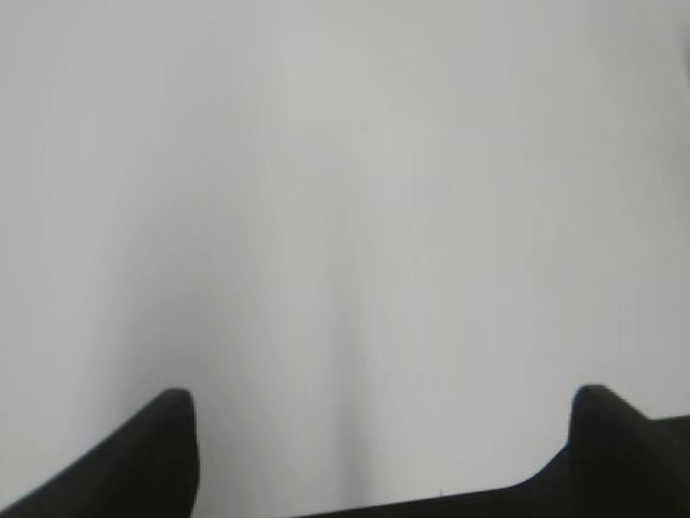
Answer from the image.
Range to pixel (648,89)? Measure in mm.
430 mm, roughly.
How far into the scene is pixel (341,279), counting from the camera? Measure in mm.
Depth: 372 mm.
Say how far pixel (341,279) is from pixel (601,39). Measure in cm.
approx 26.3 cm
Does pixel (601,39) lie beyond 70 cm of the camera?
no
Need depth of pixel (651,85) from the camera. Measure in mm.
Somewhere near 432 mm.
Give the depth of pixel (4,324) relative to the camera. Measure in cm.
That's 35.6 cm.
